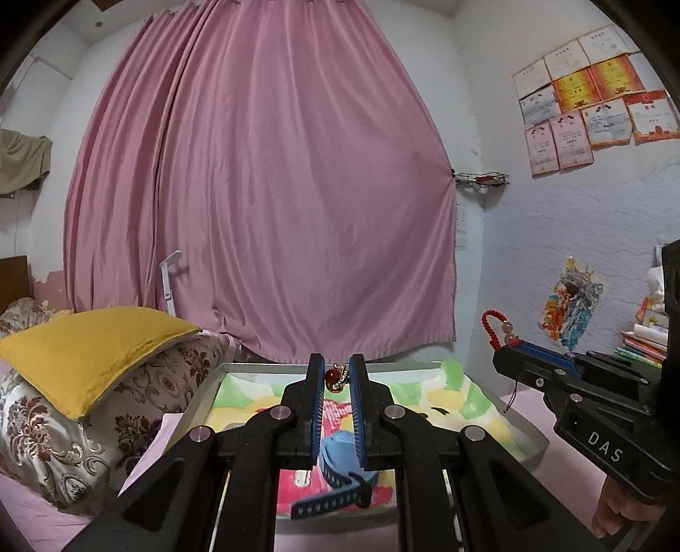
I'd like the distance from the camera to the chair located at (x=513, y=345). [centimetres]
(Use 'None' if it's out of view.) None
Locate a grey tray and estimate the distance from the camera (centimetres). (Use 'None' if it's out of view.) (x=200, y=397), 25.6 cm
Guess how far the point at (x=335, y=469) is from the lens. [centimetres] 15.6 cm
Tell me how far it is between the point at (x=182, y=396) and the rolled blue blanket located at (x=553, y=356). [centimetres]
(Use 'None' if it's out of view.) None
